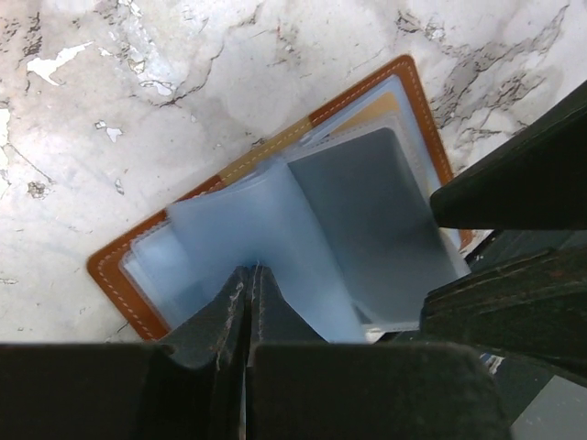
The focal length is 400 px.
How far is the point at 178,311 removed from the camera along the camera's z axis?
150mm

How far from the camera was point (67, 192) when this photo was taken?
0.128m

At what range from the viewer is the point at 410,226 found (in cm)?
14.2

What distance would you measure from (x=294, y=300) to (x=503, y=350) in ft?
0.253

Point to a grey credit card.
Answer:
(367, 202)

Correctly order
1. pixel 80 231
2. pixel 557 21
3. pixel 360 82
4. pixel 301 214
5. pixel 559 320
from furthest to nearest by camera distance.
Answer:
pixel 557 21 > pixel 360 82 > pixel 301 214 > pixel 80 231 > pixel 559 320

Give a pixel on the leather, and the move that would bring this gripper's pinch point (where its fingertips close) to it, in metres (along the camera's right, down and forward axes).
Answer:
(108, 265), offset (-0.051, -0.004, -0.011)

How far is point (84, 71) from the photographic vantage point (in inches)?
4.93

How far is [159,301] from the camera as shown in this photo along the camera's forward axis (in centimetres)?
14.6

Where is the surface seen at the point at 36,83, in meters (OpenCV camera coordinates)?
(-0.081, -0.043, 0.120)

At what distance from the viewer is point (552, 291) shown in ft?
0.274

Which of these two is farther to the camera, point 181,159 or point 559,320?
point 181,159

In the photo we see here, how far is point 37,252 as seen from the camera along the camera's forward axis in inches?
4.99

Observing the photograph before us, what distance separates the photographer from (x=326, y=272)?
0.163 metres

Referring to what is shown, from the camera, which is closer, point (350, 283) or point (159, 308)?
point (159, 308)

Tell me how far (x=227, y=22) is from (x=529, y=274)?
0.413 feet

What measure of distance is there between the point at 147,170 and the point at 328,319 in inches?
3.70

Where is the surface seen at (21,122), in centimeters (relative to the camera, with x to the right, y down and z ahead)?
(-8.5, -3.1, 11.9)

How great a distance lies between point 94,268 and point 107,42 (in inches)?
3.00
